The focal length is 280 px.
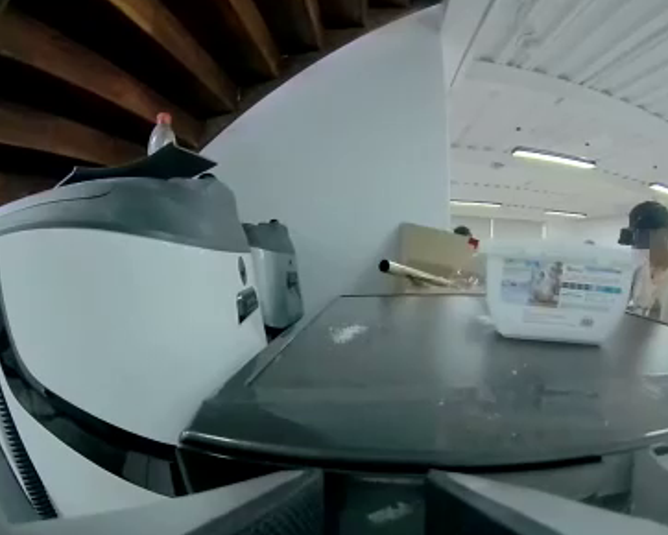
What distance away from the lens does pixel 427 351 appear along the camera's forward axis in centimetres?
21.7

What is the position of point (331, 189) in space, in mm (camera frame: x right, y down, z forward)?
(-19, -423, 1534)

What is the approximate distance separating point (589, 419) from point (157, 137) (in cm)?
84.7

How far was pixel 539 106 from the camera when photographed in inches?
92.35

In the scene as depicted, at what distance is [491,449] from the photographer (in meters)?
0.09

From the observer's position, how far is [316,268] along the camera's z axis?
5.115 ft

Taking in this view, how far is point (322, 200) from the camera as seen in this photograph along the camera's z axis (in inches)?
60.64

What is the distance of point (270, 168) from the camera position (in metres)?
1.55

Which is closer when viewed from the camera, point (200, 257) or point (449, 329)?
point (449, 329)

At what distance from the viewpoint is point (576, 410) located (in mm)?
101

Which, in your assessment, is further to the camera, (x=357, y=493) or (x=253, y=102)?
(x=253, y=102)

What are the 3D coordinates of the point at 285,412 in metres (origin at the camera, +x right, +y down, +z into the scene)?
(-0.028, 0.075, 0.133)

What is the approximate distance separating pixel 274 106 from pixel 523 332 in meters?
1.69

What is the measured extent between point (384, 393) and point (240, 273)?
419mm

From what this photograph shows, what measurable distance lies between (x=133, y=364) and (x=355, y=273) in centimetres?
130.6

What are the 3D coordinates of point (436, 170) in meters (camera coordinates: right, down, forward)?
(0.548, -0.557, 1.496)

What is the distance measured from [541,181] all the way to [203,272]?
5.11 meters

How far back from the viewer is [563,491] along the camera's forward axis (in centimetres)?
7.6

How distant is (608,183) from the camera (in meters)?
3.24

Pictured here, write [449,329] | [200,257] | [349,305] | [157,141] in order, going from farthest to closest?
[157,141]
[349,305]
[200,257]
[449,329]

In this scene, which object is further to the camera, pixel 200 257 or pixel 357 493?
pixel 200 257

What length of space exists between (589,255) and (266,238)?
102.2cm

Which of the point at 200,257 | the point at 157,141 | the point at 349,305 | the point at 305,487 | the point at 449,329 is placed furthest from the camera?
the point at 157,141
